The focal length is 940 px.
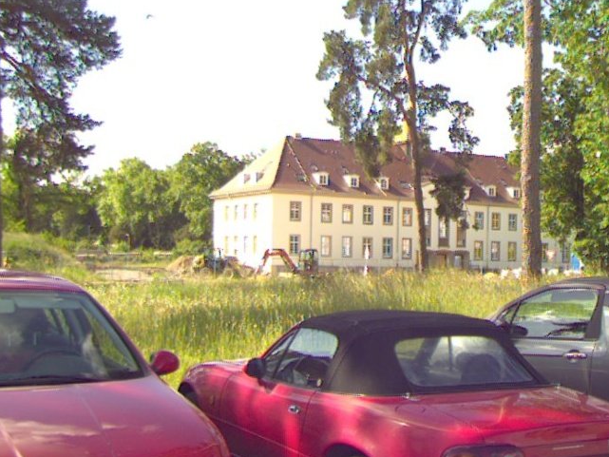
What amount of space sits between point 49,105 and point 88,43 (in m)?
3.60

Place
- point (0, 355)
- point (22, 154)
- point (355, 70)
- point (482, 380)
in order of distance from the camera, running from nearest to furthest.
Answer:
point (482, 380), point (0, 355), point (22, 154), point (355, 70)

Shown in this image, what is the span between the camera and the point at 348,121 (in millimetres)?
57503

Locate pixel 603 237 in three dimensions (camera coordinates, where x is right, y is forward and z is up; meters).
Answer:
(22.52, 69.25, -0.65)

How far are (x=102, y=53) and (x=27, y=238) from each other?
85.1 feet

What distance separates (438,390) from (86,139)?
146 ft

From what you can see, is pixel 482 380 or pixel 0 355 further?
pixel 0 355

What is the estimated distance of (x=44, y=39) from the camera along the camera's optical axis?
161 feet

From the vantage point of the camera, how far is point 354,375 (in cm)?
502

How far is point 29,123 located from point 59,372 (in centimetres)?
4671

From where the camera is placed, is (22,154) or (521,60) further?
(22,154)

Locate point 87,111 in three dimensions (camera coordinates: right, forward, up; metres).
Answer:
(-11.15, 49.24, 5.78)

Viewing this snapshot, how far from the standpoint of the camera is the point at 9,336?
579 centimetres

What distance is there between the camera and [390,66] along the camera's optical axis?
5945cm

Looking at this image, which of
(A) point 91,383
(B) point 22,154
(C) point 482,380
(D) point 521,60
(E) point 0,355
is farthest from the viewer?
(B) point 22,154

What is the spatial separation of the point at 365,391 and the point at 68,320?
201cm

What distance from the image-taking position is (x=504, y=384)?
490 cm

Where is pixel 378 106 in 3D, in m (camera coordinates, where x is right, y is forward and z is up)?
(4.59, 57.50, 7.14)

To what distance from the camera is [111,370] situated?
15.0 feet

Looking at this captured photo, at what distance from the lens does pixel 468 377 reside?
198 inches

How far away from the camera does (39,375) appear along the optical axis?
4368 millimetres

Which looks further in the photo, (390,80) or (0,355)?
(390,80)

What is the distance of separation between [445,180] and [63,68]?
22624 mm
